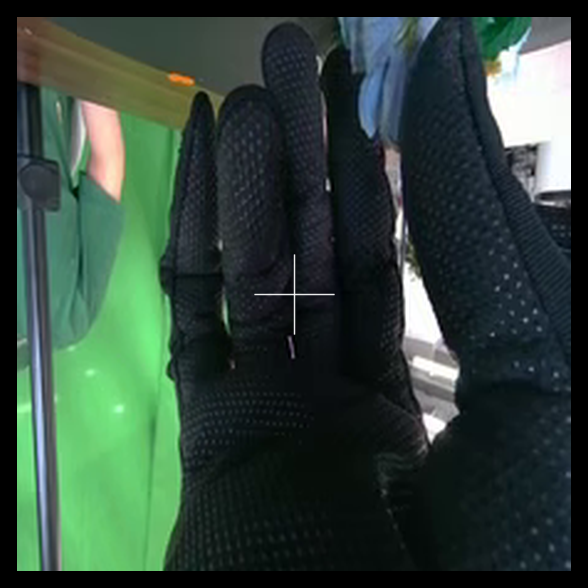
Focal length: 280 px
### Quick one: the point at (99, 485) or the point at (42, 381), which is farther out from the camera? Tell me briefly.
That would be the point at (99, 485).

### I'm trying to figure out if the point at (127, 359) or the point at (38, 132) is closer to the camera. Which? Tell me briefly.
The point at (38, 132).

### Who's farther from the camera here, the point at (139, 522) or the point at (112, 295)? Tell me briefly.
I think the point at (139, 522).

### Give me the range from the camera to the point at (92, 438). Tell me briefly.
The camera is 98.2cm from the point at (92, 438).

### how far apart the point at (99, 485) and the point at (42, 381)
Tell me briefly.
The distance is about 92.0cm.

